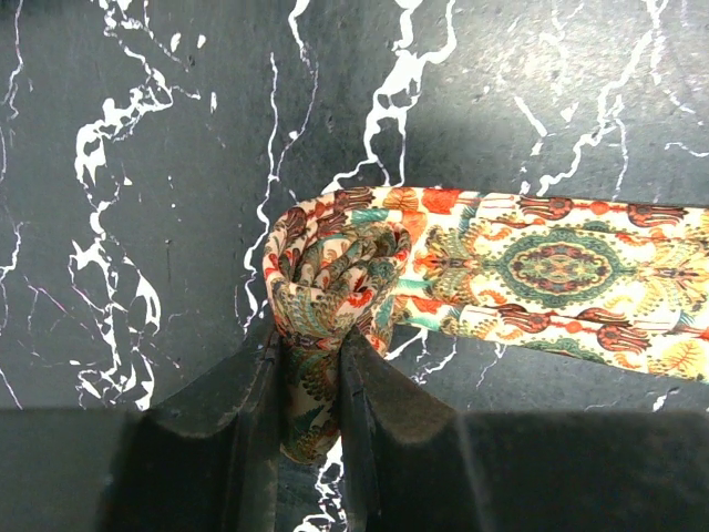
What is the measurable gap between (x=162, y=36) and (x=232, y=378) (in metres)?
0.163

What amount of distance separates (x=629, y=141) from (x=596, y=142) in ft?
0.035

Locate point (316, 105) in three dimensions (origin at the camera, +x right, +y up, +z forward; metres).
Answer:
(-0.015, 0.063, 0.189)

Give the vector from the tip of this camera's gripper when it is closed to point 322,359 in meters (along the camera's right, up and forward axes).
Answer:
(0.006, -0.004, -0.029)

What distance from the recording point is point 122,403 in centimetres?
24.9

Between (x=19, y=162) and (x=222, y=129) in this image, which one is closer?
(x=222, y=129)

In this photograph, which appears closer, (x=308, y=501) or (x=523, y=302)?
(x=523, y=302)

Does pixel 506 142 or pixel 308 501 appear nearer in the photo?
pixel 506 142

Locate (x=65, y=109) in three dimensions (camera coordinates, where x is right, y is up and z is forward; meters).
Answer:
(-0.131, 0.072, 0.207)

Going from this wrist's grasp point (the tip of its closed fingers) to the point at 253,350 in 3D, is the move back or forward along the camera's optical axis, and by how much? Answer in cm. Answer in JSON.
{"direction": "back", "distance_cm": 3.9}

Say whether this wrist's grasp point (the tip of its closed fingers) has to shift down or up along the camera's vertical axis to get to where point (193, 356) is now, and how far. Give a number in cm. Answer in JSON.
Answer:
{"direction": "down", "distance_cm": 2.6}

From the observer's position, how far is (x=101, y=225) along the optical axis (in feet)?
0.725

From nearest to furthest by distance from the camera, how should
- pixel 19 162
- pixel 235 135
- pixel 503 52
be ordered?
pixel 503 52 → pixel 235 135 → pixel 19 162

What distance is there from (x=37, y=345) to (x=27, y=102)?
0.128 metres

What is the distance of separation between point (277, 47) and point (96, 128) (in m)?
0.092

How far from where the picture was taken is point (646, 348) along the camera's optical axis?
0.588 ft

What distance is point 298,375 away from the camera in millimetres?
120

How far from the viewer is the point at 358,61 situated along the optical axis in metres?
0.181

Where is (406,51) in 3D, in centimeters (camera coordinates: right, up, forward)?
(1.9, 7.9, 17.8)

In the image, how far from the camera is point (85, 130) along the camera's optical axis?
0.209m

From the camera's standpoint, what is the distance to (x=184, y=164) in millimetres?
205

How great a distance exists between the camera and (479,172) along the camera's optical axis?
18.5 centimetres

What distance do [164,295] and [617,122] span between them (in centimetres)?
20.1

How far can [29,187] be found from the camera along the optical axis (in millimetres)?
222

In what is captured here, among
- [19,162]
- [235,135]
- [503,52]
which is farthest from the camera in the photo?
[19,162]

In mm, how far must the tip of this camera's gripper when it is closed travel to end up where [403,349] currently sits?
74

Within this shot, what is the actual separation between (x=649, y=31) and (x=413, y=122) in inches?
3.16
